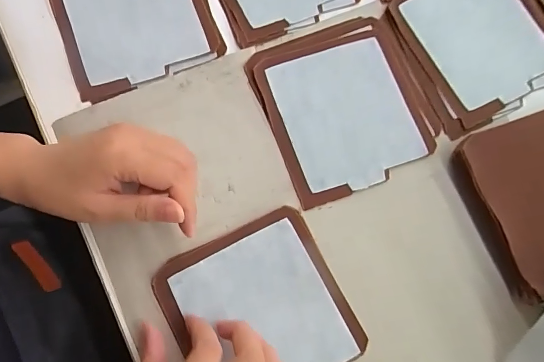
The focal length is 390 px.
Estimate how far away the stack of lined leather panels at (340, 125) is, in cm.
33.5
